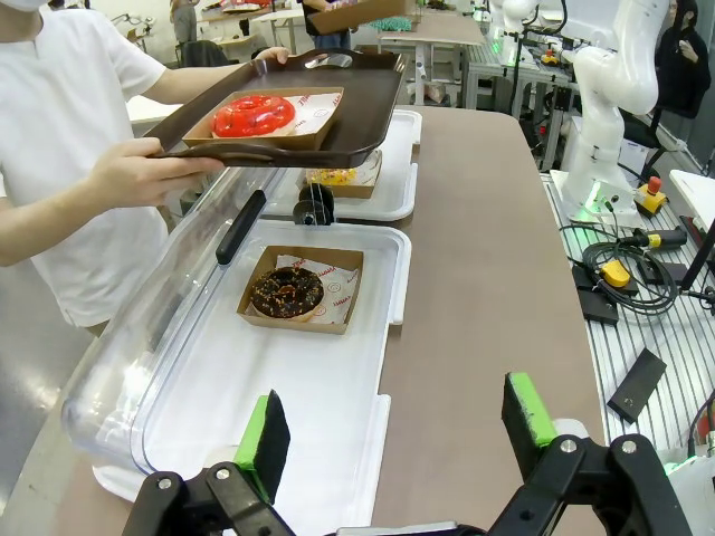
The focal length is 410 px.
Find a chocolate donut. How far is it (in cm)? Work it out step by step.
Location: (288, 293)
Edge pixels: (251, 289), (322, 296)
Size in pixels = √((322 − 251)² + (296 − 289)²) = 71 px
True size ≈ 9.4 cm
Depth = focal length × true size / size in pixels = 410 × 9.4 / 71 = 54.3 cm
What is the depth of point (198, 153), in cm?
37.1
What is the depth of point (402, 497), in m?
0.350
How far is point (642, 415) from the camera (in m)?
0.512
